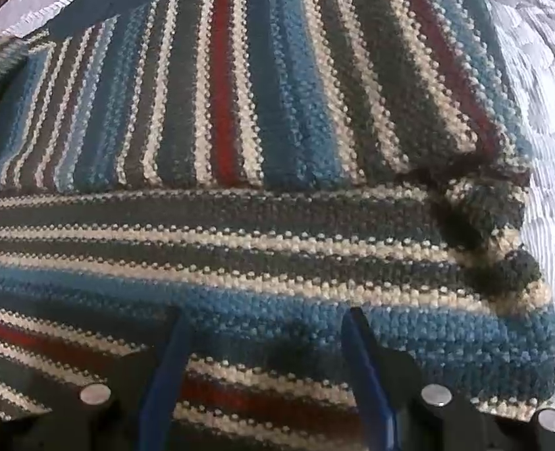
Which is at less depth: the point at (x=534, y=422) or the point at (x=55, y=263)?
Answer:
the point at (x=534, y=422)
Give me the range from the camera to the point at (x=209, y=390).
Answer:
157 millimeters
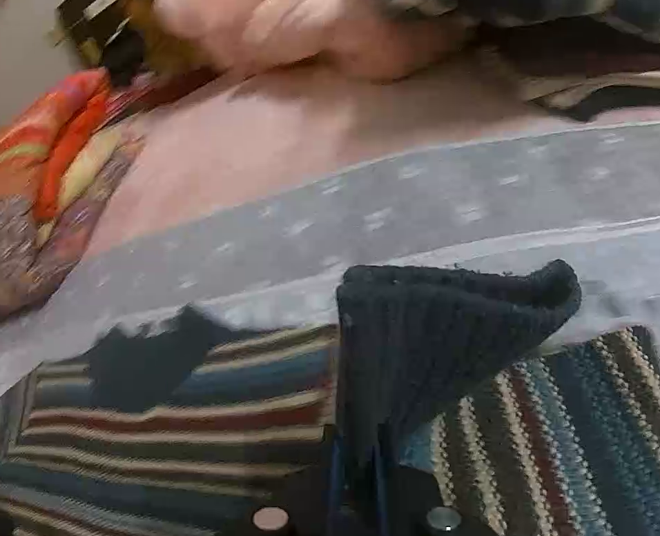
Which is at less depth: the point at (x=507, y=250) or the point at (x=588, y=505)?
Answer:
the point at (x=588, y=505)
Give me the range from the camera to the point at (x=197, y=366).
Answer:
340 millimeters
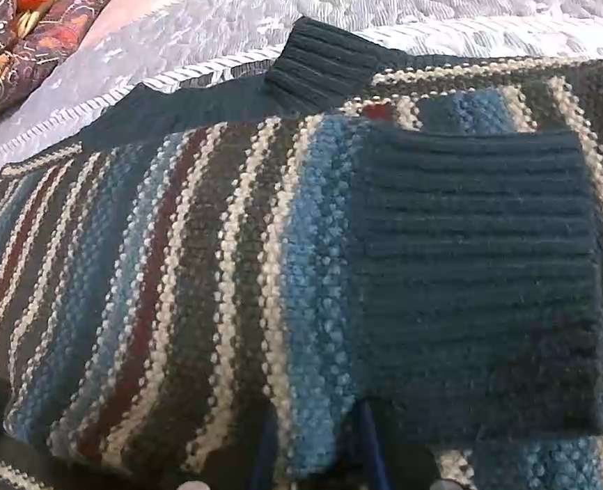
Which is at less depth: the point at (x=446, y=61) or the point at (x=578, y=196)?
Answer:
the point at (x=578, y=196)
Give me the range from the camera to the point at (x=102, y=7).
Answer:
497 millimeters
